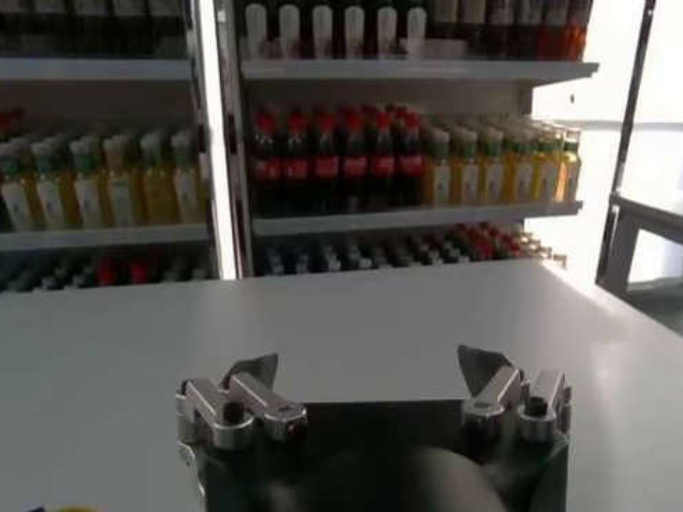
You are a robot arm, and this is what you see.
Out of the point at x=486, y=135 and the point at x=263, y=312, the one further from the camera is the point at x=486, y=135.
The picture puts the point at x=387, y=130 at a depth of 110.7 centimetres.
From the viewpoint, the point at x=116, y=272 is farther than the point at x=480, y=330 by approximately 68.9 centimetres.
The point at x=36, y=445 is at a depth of 32.8 centimetres.
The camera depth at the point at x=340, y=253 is 131.0 centimetres.
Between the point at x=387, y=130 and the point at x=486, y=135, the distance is 25.7 centimetres.
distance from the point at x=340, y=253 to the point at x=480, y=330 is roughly 85.6 centimetres
